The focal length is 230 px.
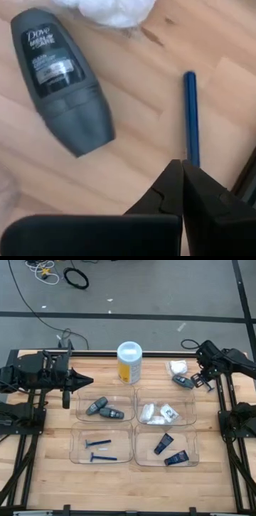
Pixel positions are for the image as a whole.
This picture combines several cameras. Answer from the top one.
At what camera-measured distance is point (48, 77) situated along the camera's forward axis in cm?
16.2

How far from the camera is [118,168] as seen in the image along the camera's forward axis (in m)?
0.20

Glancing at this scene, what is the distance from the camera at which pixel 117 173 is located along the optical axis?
0.20 meters

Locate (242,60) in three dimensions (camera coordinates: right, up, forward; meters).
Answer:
(0.103, 0.061, 0.195)

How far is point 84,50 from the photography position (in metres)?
0.19

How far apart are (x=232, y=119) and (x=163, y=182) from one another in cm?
15.0

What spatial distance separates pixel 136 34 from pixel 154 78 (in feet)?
0.13

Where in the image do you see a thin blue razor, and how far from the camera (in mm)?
[190,117], 191 mm

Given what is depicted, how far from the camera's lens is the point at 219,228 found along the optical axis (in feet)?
0.17

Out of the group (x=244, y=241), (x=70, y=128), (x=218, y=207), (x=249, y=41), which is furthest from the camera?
(x=249, y=41)

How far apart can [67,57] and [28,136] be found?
7.6 centimetres

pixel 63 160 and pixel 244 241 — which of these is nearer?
pixel 244 241

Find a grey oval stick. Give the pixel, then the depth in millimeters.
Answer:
(61, 79), 161 millimeters

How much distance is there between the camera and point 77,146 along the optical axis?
16.4 cm

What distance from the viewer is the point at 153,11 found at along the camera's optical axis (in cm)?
19.1

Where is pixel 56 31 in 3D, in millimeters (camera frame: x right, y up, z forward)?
(-49, 68, 171)

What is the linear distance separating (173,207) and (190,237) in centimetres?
2.7

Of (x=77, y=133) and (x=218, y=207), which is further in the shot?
(x=77, y=133)

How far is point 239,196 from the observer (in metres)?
0.19
